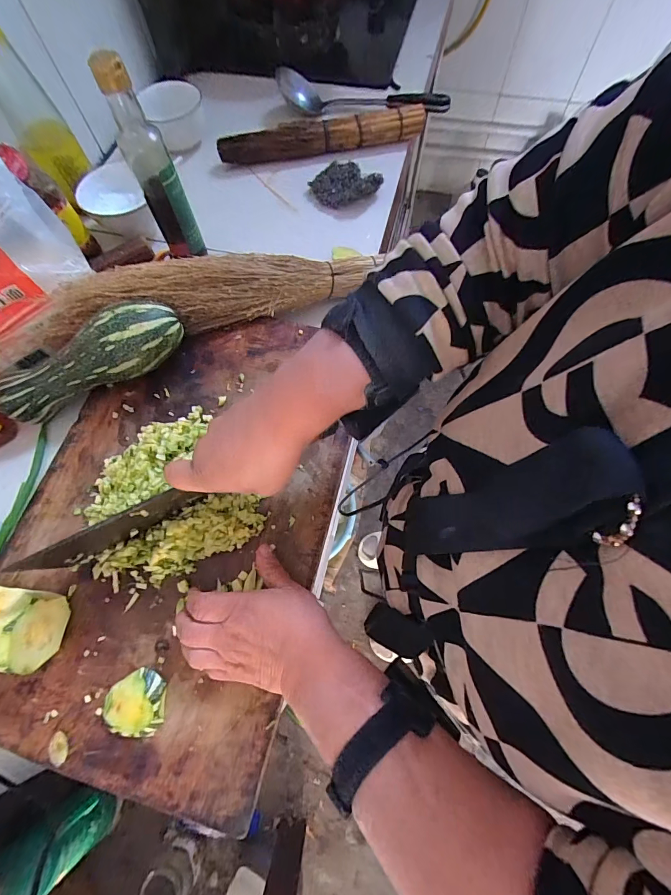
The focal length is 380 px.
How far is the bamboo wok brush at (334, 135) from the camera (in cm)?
58.9
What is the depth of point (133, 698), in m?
0.311
